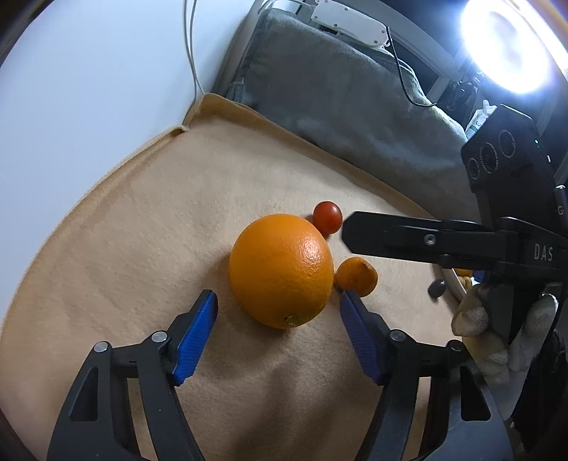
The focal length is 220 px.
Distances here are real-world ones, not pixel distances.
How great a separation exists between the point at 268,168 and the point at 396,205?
234mm

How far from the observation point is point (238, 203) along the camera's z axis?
0.19 m

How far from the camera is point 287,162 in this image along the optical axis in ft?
0.89

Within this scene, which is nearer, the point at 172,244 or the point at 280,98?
the point at 172,244

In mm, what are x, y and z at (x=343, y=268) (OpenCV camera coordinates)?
(52, 27, 172)

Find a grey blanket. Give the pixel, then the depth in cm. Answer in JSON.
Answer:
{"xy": [355, 106], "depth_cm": 26.0}

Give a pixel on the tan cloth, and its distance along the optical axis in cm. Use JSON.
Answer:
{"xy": [142, 248], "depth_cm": 12.4}

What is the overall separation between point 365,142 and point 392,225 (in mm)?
259

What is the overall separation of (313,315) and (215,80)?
0.32 metres

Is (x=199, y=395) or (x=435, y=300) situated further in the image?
(x=435, y=300)

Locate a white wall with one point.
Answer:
[89, 71]

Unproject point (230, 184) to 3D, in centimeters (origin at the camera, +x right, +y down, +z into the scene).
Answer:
(-4.7, -4.9, 20.1)

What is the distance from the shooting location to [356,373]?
0.424 ft

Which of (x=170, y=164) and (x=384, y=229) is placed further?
(x=170, y=164)

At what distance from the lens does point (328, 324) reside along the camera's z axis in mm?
150

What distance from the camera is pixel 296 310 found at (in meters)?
0.10

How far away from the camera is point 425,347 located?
6.2 cm

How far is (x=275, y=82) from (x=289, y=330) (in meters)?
0.31

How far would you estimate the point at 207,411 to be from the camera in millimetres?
82

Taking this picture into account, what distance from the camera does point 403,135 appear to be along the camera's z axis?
272mm
